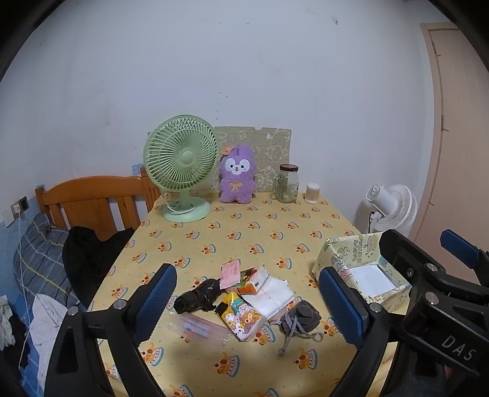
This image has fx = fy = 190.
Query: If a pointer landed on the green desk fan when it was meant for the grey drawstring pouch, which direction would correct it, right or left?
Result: right
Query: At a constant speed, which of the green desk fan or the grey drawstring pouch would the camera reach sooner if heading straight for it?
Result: the grey drawstring pouch
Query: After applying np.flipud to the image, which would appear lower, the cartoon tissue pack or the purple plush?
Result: the purple plush
